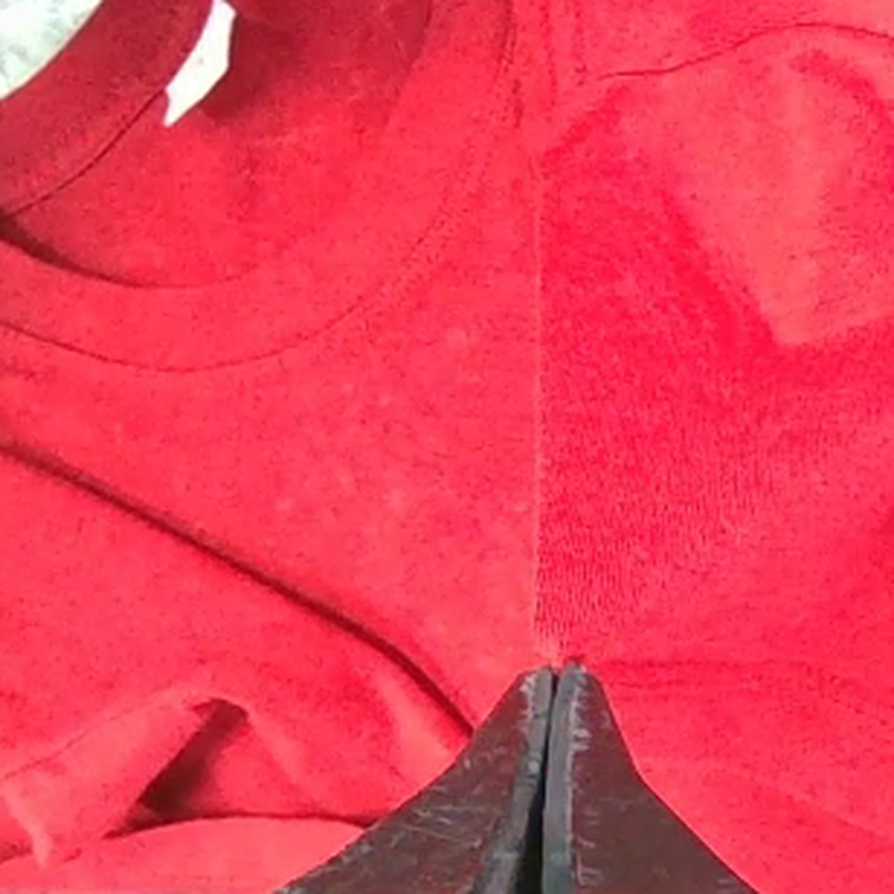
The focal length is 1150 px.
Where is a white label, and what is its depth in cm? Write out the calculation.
Position in the image: (210, 56)
Endpoints: (175, 119), (233, 8)
Apparent size = sqrt((233 - 175)^2 + (119 - 8)^2) = 125 px
Real size: about 2.8 cm
Distance from the camera = focal length * real size / apparent size = 1150 * 2.8 / 125 = 25.8 cm
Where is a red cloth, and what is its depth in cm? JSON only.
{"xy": [802, 300], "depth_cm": 21.2}
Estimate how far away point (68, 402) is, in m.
0.284
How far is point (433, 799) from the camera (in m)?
0.100
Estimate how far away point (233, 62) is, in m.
0.259
